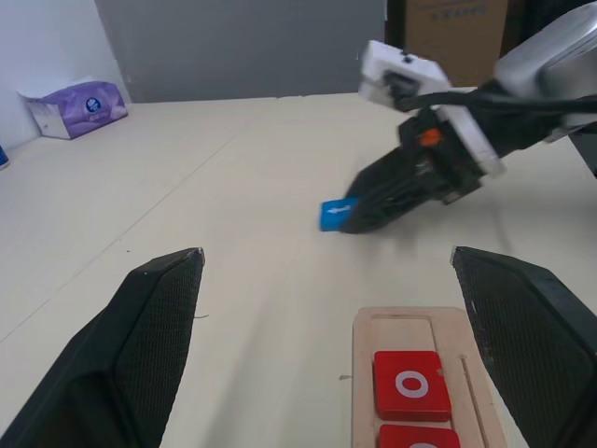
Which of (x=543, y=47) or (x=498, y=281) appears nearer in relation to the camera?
(x=498, y=281)

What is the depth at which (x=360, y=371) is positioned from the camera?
0.681ft

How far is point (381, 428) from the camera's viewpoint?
169 millimetres

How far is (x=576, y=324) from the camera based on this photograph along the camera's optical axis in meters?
0.062

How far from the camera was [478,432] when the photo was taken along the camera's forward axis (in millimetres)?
175

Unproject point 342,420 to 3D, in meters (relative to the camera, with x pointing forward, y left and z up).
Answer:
(0.188, -0.022, -0.101)

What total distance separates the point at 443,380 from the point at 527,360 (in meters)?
0.127

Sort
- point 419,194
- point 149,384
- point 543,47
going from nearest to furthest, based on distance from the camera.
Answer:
point 149,384, point 543,47, point 419,194

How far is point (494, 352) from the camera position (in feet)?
0.272

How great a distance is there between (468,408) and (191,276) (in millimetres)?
165

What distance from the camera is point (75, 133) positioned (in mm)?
717

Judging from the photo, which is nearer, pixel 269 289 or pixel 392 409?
pixel 392 409

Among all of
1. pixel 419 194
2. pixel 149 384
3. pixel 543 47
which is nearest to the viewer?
pixel 149 384

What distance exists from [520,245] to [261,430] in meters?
0.234

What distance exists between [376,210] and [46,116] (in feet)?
2.430

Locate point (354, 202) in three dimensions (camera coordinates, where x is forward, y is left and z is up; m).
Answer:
(0.320, -0.047, 0.021)

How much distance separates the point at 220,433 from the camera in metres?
0.191

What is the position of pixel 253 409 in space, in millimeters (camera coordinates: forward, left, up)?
(200, 26, -101)

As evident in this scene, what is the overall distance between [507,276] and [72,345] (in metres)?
0.085

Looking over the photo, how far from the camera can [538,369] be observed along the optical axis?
0.068 metres

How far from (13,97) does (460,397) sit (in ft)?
2.945

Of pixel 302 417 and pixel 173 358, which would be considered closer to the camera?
pixel 173 358

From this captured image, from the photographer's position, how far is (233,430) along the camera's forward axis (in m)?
0.192
